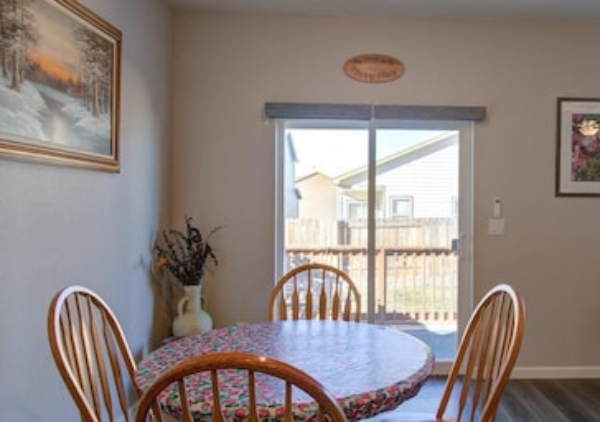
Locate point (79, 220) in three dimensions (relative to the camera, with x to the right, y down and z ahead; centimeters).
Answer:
(-97, 5, 238)

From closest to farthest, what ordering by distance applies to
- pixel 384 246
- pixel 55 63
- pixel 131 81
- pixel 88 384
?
pixel 88 384 < pixel 55 63 < pixel 131 81 < pixel 384 246

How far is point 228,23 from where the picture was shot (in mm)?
3503

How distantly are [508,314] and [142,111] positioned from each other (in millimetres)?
2390

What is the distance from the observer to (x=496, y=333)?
61.6 inches

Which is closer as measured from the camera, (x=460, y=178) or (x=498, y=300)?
(x=498, y=300)

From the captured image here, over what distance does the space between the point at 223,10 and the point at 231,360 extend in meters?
3.06

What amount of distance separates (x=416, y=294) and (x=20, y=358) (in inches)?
94.0

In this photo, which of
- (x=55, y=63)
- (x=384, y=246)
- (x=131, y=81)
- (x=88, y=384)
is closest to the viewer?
(x=88, y=384)

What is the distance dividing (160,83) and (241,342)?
210 cm

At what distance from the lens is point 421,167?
11.2 feet

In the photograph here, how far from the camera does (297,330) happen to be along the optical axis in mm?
1974

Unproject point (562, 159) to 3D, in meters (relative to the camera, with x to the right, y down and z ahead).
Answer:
(1.89, -0.37, 3.22)

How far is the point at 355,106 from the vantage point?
3.34m

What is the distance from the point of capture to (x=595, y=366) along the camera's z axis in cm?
313

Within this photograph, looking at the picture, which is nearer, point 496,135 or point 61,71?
point 61,71

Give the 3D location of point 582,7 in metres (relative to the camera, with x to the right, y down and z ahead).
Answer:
(1.89, -1.35, 3.01)

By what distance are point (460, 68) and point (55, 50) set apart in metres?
2.44

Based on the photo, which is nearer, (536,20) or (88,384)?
(88,384)

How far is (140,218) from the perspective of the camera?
302 centimetres

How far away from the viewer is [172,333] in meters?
3.24

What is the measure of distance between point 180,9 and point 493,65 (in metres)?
2.20

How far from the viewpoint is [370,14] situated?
3330 millimetres
